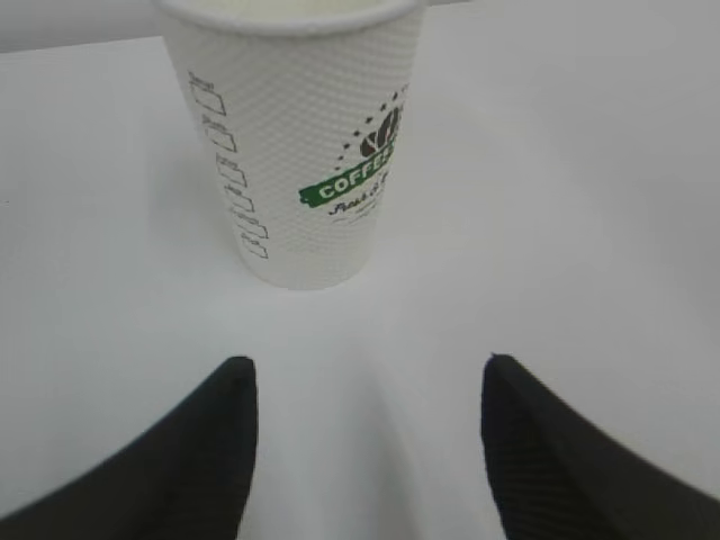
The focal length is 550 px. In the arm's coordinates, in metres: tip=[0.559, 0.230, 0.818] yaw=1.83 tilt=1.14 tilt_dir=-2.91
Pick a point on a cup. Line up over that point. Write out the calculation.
Cup: pixel (298, 147)
Going straight down, the gripper lands at: (355, 510)
Gap right in the image ~ -0.022 m
Gap up in the image ~ 0.070 m
Image right, in the arm's axes = (cos(yaw), sin(yaw)) = (cos(1.83), sin(1.83)) = (-0.256, 0.967)
Image up, in the arm's axes = (-sin(yaw), cos(yaw)) = (-0.967, -0.256)
Move = gap right * image right + gap up * image up = -0.022 * (-0.256, 0.967) + 0.070 * (-0.967, -0.256) = (-0.062, -0.039) m
New position = tip + move = (0.559, 0.230) + (-0.062, -0.039) = (0.497, 0.191) m
Length of the move = sqrt((-0.062)**2 + (-0.039)**2) = 0.073 m
Lined up to begin with (within 0.02 m)? 0.073 >= 0.02, so no
